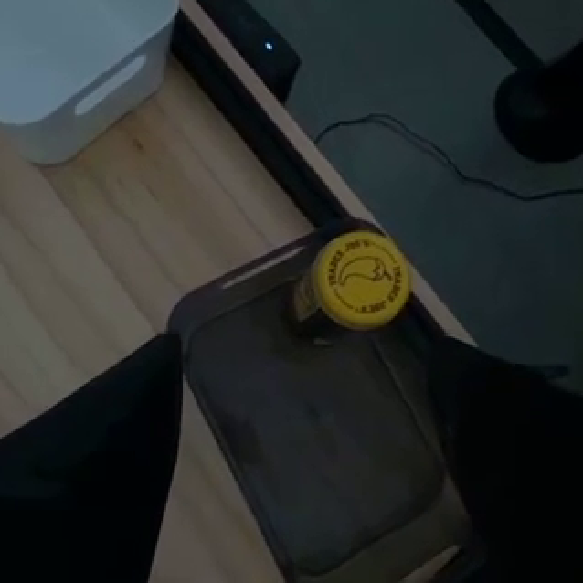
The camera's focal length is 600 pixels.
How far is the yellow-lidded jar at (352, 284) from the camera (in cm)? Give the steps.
True size ≈ 5.0 cm
Endpoints: (352, 231), (352, 329)
Size in the image = 329 - 231 = 98 px
Depth = focal length · true size / size in the image = 600 · 5.0 / 98 = 30.6 cm
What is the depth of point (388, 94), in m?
1.41
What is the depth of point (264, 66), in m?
0.85
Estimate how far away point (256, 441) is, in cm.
38.1
